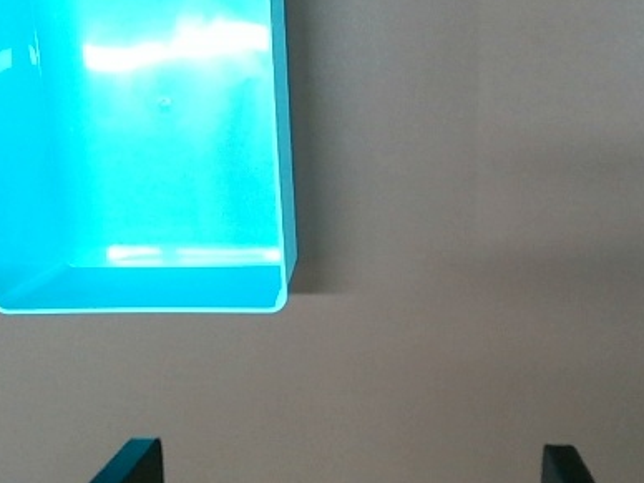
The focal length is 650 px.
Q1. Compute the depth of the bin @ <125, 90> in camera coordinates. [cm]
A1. Its depth is about 59 centimeters.

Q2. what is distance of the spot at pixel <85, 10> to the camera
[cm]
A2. About 58 centimeters from the camera.

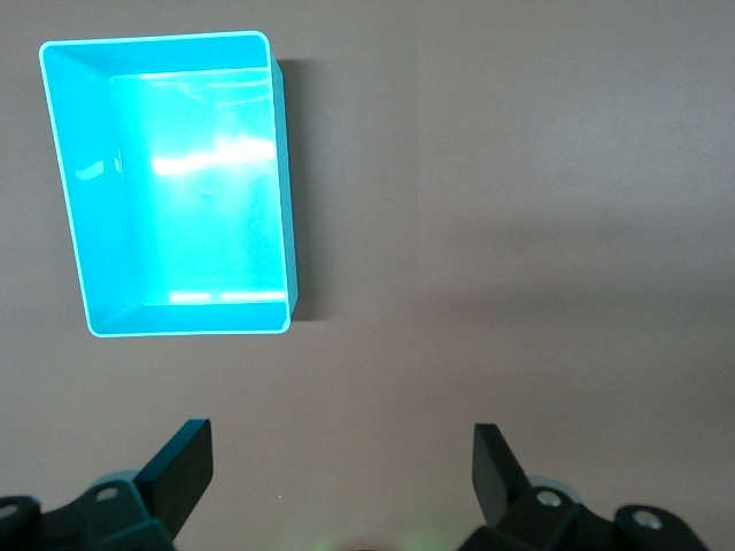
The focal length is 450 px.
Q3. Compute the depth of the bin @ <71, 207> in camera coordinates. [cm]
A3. Its depth is about 49 centimeters.

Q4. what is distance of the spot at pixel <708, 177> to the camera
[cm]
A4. About 56 centimeters from the camera.

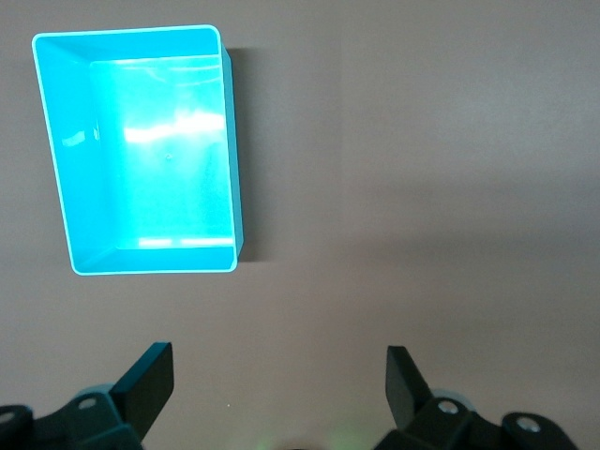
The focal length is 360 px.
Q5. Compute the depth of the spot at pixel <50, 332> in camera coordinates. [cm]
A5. Its depth is about 65 centimeters.

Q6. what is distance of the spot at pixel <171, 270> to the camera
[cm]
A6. About 52 centimeters from the camera.

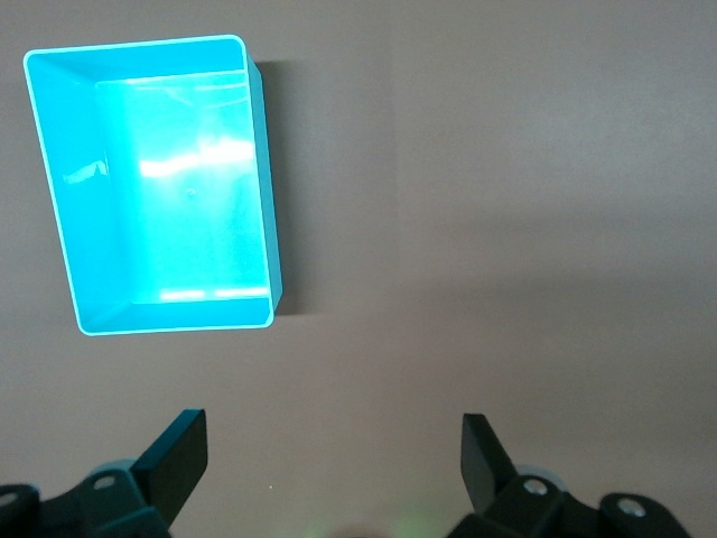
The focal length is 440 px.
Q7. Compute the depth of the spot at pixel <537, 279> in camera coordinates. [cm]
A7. Its depth is about 60 centimeters.

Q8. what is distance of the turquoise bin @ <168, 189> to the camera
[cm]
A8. About 58 centimeters from the camera.

